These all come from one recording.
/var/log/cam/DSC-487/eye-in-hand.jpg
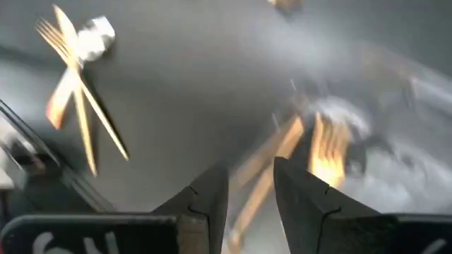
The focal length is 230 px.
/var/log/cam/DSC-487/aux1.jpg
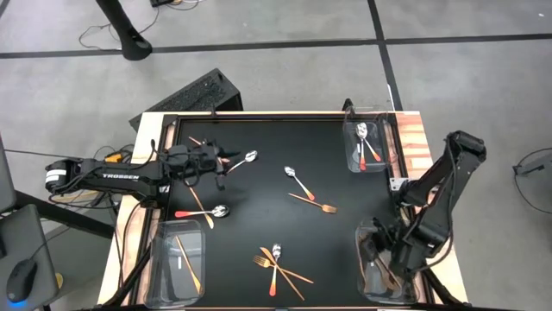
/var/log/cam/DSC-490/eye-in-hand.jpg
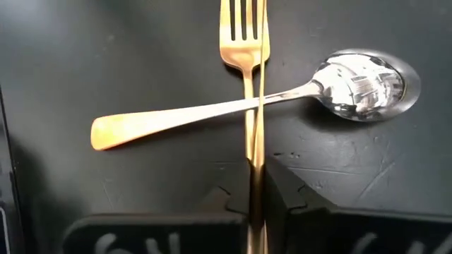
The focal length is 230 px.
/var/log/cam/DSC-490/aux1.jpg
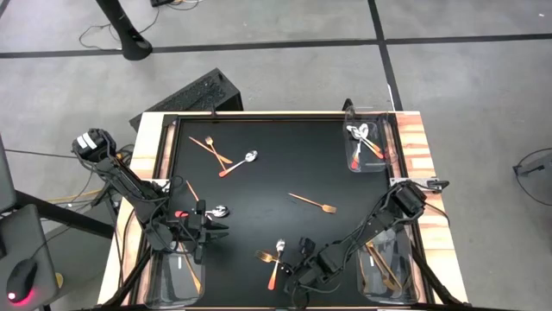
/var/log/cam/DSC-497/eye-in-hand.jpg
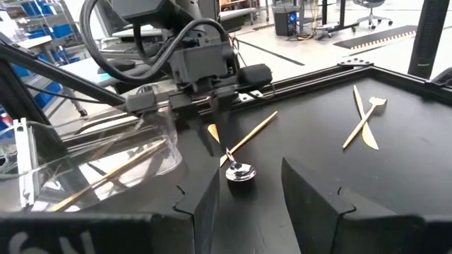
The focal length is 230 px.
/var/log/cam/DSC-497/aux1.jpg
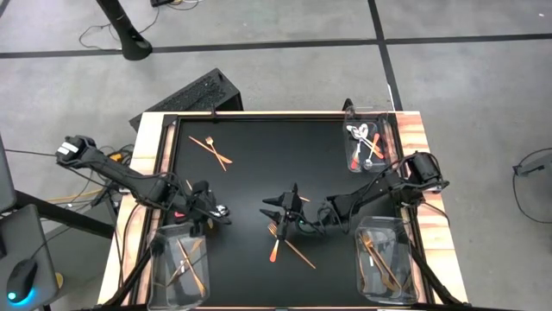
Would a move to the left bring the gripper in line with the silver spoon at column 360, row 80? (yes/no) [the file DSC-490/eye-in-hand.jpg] no
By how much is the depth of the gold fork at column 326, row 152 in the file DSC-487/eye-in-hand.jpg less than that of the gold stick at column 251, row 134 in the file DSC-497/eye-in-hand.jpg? 196 mm
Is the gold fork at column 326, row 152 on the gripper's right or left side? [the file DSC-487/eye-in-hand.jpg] right
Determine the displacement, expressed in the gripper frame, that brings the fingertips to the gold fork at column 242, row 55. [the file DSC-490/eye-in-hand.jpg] left by 4 mm, up by 49 mm and forward by 27 mm
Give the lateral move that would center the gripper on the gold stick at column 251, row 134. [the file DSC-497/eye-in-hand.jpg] right by 29 mm
